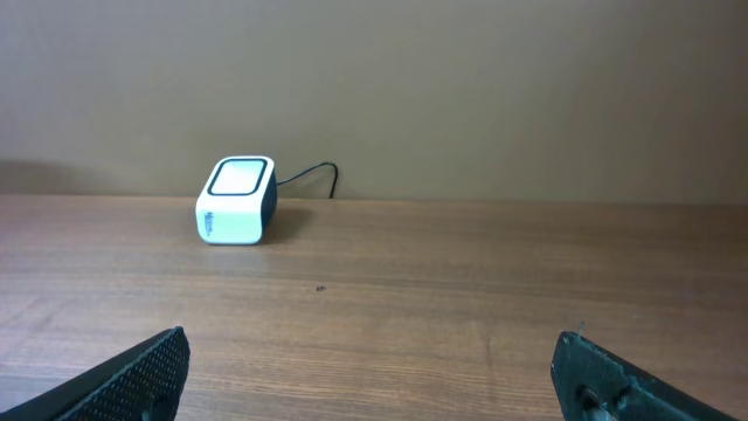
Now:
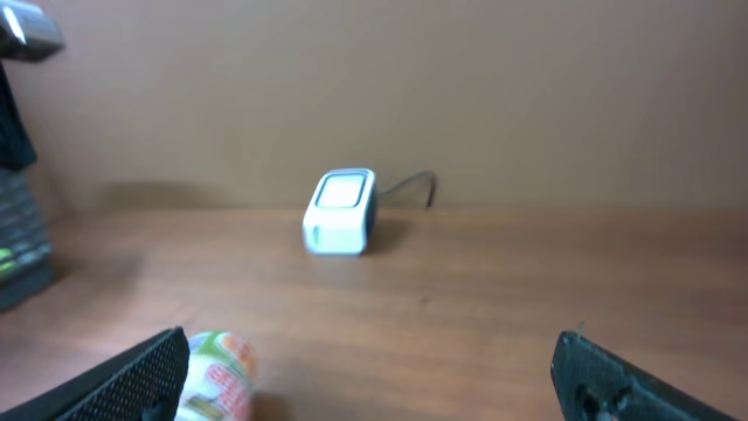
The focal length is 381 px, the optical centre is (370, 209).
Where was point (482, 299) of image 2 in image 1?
[376, 286]
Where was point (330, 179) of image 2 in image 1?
[225, 165]
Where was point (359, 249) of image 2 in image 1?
[256, 239]
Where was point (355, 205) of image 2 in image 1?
[253, 192]
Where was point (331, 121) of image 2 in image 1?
[230, 103]
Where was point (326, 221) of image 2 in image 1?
[220, 209]
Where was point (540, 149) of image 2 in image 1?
[436, 145]
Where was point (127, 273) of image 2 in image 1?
out of view
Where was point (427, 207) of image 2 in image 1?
[329, 197]
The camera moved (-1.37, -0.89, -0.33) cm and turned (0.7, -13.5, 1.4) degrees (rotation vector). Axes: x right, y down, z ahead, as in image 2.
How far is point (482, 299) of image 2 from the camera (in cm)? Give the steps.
Same point in image 1: (376, 286)
Lens distortion: small
With the camera's turn undone = (376, 286) rotated by (-0.7, 13.5, -1.4) degrees = (470, 292)
Shift in x = 470 - 482 = -12 px
Pixels from centre = 470 - 370 = 100 px
Depth = (focal length * move right - pixels from centre * move ahead) / shift = (381 * (-1.37) - 100 * (-0.33)) / (-12) = (-521.97 - (-33)) / (-12) = -488.97 / (-12) = 40.7 cm
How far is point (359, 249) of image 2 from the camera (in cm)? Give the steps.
Same point in image 1: (256, 239)
Lens distortion: small
With the camera's turn undone = (256, 239) rotated by (-0.7, 13.5, -1.4) degrees = (350, 244)
Shift in x = 350 - 359 = -9 px, too small to triangulate
Depth ~ 53.4 cm
